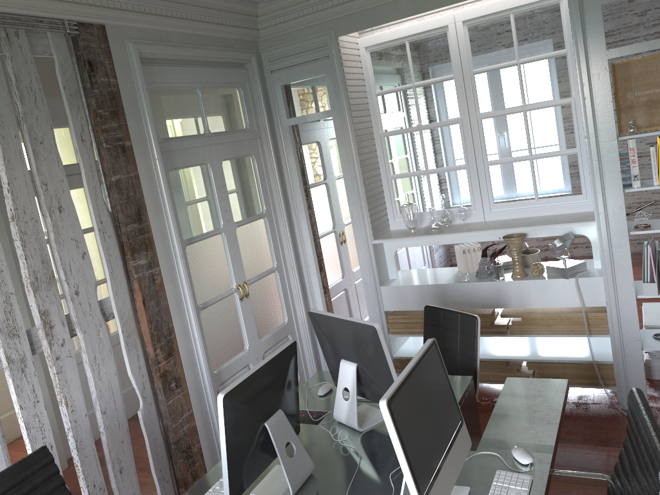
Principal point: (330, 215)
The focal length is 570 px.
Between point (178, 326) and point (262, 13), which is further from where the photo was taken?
point (262, 13)

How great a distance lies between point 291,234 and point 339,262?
934 millimetres

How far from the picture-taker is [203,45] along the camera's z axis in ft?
12.1

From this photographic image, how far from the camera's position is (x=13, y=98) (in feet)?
8.48

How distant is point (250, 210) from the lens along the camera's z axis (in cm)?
406

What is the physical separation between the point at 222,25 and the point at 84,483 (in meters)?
2.77

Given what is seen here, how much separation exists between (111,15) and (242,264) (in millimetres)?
1743

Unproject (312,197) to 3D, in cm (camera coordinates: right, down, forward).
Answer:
(-15, -15, 484)

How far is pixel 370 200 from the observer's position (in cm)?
415

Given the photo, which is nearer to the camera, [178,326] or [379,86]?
[178,326]

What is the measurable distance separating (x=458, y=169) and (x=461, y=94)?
52cm

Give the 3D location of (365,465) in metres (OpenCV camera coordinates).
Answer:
(0.13, 0.96, 2.19)

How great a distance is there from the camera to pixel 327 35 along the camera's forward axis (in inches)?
156

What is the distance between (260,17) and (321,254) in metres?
1.87

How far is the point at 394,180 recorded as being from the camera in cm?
435

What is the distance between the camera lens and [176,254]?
10.8 feet

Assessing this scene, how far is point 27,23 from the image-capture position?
261 cm

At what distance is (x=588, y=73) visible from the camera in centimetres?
328

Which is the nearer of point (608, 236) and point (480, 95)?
point (608, 236)

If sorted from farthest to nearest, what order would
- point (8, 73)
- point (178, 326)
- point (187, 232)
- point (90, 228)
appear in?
point (90, 228)
point (187, 232)
point (178, 326)
point (8, 73)

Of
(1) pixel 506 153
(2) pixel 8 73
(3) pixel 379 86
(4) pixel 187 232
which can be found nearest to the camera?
(2) pixel 8 73

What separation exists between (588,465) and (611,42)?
5063 millimetres

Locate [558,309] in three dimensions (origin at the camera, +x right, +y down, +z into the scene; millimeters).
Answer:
(1493, 611, 3728)
